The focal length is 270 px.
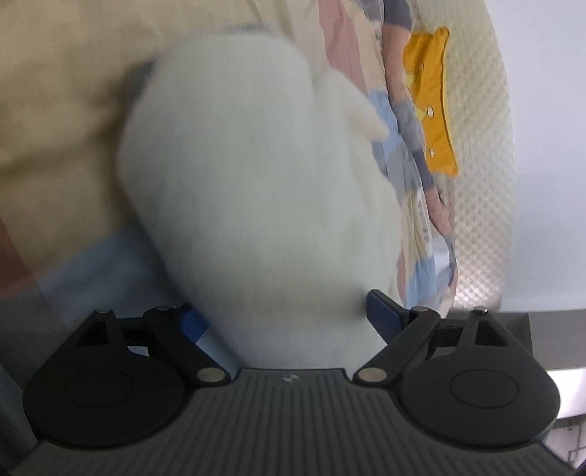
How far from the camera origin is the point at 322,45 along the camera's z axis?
1.101 ft

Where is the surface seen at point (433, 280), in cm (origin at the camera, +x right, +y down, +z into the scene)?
(51.0, 18.5, 90.4)

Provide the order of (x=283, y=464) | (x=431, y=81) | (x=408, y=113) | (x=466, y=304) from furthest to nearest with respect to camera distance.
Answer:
(x=466, y=304) → (x=431, y=81) → (x=408, y=113) → (x=283, y=464)

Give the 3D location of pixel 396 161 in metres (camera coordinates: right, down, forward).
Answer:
(0.274, -0.183, 0.690)

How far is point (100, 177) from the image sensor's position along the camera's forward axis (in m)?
0.109

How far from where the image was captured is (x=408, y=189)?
0.780 m

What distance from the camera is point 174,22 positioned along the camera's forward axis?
0.132m

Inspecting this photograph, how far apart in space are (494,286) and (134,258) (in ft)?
5.697

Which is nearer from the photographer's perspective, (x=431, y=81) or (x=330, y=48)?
(x=330, y=48)

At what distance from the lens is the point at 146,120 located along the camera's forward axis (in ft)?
0.334

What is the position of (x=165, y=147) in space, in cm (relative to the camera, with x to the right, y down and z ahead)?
(-5.4, -3.5, 10.3)

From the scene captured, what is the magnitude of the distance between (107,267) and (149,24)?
5.76 inches

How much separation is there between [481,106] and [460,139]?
197mm

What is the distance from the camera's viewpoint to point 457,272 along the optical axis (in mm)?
1218

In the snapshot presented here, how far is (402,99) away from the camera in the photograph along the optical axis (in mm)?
699

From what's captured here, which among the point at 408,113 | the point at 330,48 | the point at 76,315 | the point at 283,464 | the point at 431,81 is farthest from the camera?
the point at 431,81

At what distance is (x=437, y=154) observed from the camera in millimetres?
968

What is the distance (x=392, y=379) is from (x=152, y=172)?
114 millimetres

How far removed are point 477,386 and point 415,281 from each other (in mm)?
904

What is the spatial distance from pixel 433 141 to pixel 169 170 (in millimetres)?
1077

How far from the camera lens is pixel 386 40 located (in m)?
0.596

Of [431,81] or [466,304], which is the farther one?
[466,304]
